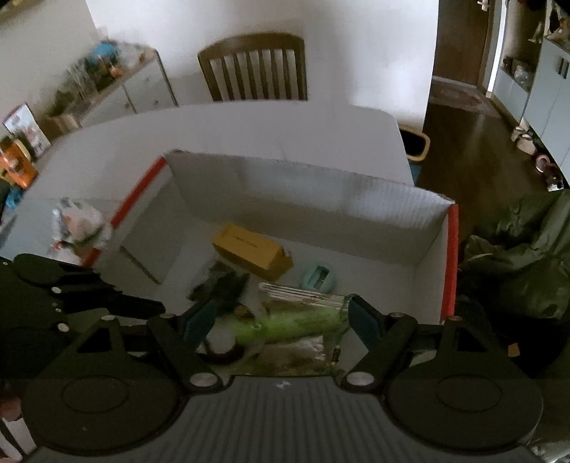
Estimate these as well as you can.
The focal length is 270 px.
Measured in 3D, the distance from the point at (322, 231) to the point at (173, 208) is 16 centimetres.
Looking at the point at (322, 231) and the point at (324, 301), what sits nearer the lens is the point at (324, 301).
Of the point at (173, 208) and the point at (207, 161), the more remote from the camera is the point at (173, 208).
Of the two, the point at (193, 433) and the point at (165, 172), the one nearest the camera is the point at (193, 433).
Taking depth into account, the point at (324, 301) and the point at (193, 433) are 19 centimetres apart.
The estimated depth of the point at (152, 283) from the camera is 27 centimetres.
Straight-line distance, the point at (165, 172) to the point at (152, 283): 12 centimetres.
